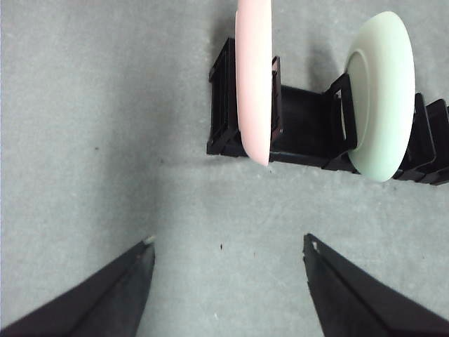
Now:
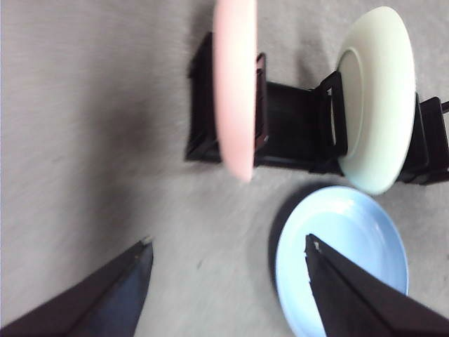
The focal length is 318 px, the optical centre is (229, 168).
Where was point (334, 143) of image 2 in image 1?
[345, 138]
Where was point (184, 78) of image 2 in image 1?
[206, 82]
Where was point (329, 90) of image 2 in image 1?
[338, 92]
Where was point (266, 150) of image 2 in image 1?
[281, 146]
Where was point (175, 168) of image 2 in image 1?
[198, 159]
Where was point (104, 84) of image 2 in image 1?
[136, 86]
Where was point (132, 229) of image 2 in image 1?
[159, 214]
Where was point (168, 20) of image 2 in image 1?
[192, 31]
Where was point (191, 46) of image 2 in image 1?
[211, 54]
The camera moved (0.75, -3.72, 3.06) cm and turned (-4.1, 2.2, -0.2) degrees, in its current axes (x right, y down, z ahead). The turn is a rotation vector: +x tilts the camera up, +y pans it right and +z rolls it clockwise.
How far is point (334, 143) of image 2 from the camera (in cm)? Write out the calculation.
Same point in image 1: (345, 138)
Lens distortion: small
With the camera's turn undone = (345, 138) rotated by (4.1, -2.2, 0.2) degrees = (332, 116)
Shift in y = 116 - 143 = -27 px
Pixels from centre = 116 - 168 = -52 px
Depth = (focal length * move down - pixels from centre * move ahead) / shift = (318 * (-3.72) - (-52) * 3.06) / (-27) = (-1182.96 - (-159.12)) / (-27) = -1023.84 / (-27) = 37.9 cm
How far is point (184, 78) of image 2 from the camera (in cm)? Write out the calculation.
Same point in image 1: (206, 82)
Lens distortion: small
With the camera's turn undone = (206, 82) rotated by (4.1, -2.2, 0.2) degrees = (193, 57)
Shift in y = 57 - 78 = -21 px
Pixels from centre = 57 - 168 = -111 px
Depth = (focal length * move down - pixels from centre * move ahead) / shift = (318 * (-3.72) - (-111) * 3.06) / (-21) = (-1182.96 - (-339.66)) / (-21) = -843.3 / (-21) = 40.2 cm
